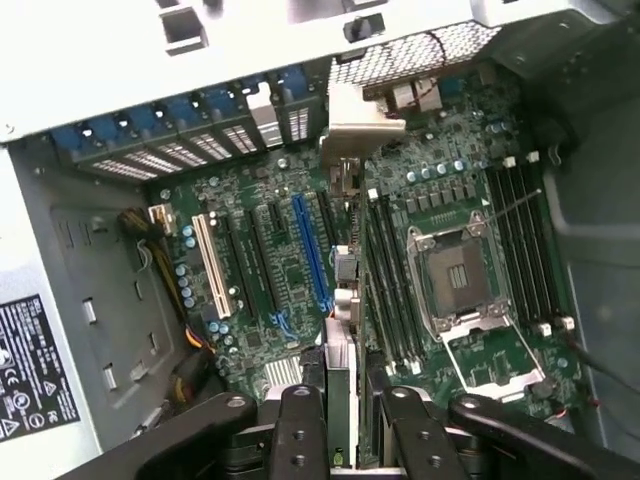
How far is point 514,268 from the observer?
335mm

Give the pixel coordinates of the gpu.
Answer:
(342, 341)

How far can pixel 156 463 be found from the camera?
7.7cm

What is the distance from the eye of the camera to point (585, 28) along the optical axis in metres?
0.205

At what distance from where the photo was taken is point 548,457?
81mm

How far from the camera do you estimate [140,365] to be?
25.1 centimetres

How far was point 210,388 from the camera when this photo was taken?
0.299 m

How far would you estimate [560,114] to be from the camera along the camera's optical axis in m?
0.296

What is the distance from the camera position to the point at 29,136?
7.73 inches

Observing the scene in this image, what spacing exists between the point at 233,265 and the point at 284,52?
7.57 inches

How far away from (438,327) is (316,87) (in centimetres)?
22.0

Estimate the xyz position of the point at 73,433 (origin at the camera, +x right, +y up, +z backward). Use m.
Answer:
(-0.119, -0.092, -0.189)

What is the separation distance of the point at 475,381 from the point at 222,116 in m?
0.297

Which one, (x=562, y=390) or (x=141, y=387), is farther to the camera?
(x=562, y=390)

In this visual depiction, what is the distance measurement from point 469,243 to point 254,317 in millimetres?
192

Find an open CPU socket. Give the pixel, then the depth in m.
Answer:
(455, 275), 0.337 m

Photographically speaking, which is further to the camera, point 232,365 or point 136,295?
point 232,365

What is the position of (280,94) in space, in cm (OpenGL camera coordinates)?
(-2.1, 8.4, -21.9)

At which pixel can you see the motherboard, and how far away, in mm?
[261,301], 333 mm

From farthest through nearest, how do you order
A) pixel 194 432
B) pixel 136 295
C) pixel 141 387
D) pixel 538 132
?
pixel 538 132 → pixel 136 295 → pixel 141 387 → pixel 194 432
